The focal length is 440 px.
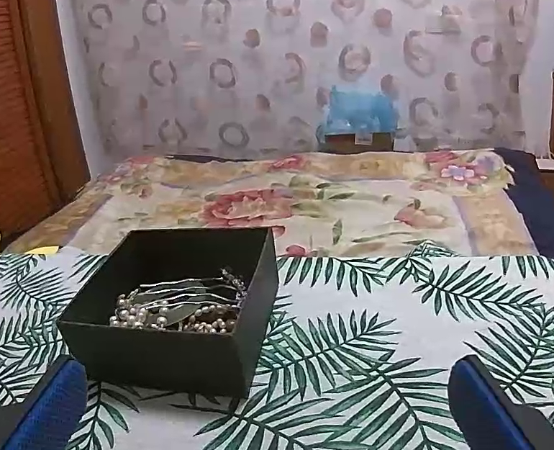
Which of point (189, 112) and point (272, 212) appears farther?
point (189, 112)

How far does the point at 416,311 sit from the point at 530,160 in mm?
1262

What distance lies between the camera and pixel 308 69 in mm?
2022

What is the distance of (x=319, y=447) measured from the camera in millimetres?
230

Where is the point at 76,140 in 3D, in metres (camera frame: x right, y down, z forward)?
(-1.118, -0.478, 2.275)

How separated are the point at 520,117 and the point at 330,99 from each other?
0.95 m

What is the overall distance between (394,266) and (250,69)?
1.87 meters

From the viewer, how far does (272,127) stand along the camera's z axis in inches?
85.58

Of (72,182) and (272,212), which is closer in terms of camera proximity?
(272,212)

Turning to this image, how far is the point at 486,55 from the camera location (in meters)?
1.79

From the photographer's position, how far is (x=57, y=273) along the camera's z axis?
0.44 meters

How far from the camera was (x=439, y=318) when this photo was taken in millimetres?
315

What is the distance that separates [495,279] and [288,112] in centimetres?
188.3

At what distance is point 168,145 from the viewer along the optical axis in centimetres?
230.0

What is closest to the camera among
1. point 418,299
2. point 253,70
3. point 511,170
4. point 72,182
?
point 418,299

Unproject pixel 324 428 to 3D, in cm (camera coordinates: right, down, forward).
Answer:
(2.8, 12.0, 24.2)

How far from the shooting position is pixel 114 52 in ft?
6.90

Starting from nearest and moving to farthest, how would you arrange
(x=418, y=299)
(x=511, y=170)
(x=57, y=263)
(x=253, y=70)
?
(x=418, y=299), (x=57, y=263), (x=511, y=170), (x=253, y=70)

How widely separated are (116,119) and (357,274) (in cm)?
221.3

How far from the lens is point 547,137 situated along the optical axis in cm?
191.4

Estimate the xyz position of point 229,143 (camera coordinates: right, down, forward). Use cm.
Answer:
(-24.1, -41.8, 224.5)

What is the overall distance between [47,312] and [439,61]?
1980mm
